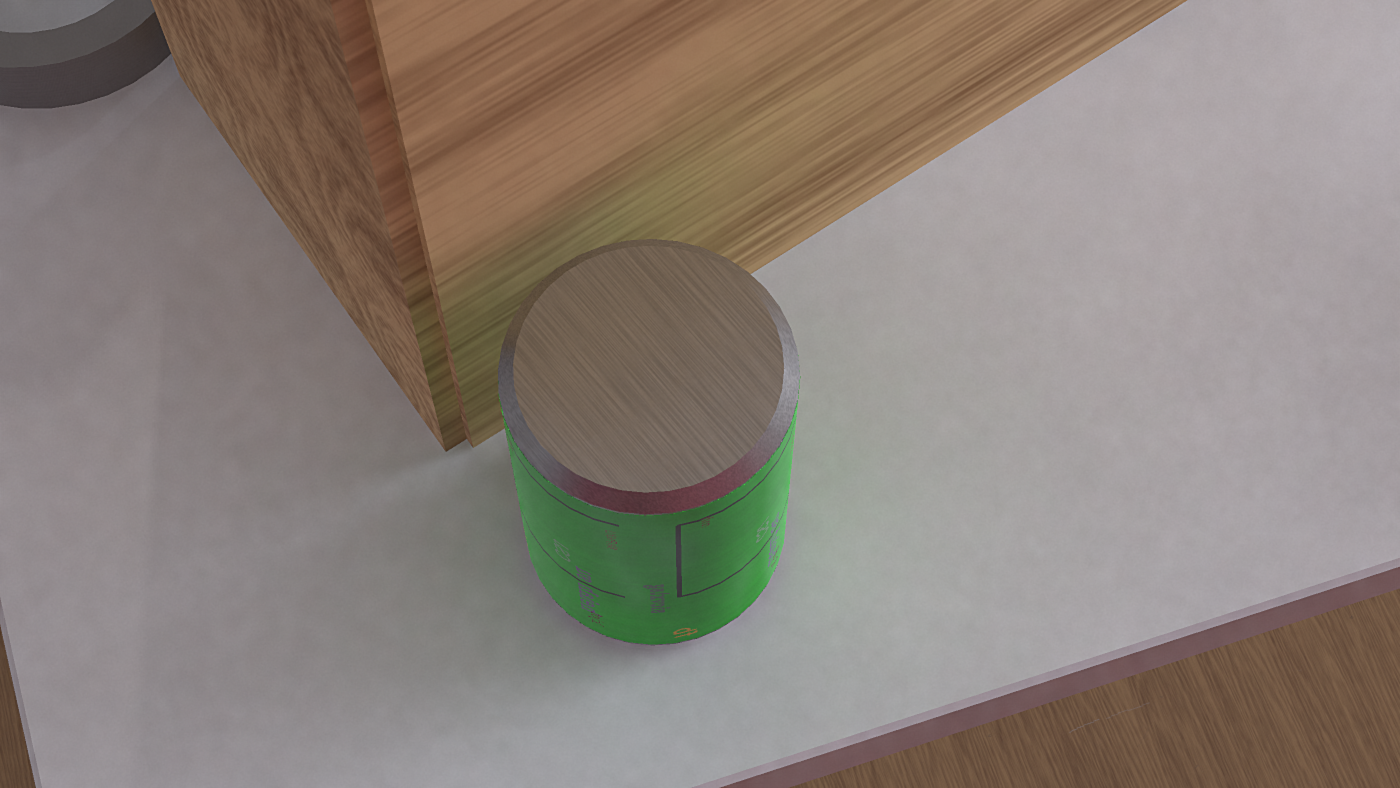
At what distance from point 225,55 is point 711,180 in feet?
0.44

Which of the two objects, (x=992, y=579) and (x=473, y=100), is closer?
(x=473, y=100)

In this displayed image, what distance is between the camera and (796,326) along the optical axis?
693 millimetres

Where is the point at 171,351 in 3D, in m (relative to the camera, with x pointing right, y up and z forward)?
(-0.156, 0.013, 0.689)

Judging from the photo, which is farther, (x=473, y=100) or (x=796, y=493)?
(x=796, y=493)

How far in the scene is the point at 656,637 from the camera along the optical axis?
2.106 ft

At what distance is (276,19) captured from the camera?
52.6cm

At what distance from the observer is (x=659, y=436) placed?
0.56m

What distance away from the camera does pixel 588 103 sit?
0.55 m

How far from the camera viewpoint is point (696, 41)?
56.1 cm

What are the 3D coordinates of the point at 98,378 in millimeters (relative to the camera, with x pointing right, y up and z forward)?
(-177, 5, 686)

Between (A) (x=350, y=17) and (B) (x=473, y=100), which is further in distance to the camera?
(B) (x=473, y=100)

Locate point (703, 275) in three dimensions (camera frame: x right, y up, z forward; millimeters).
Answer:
(1, 29, 576)

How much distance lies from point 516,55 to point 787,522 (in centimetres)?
20.0

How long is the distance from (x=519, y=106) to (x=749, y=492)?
0.11 meters

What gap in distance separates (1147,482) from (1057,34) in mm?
137

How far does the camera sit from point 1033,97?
2.378 ft

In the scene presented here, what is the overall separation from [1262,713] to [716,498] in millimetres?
973

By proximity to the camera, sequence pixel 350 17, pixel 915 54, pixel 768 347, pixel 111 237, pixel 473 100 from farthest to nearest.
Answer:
pixel 111 237
pixel 915 54
pixel 768 347
pixel 473 100
pixel 350 17

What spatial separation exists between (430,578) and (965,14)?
0.22 metres

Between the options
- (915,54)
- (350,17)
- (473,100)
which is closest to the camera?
(350,17)

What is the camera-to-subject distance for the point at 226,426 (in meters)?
0.68

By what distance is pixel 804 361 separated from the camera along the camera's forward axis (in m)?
0.69
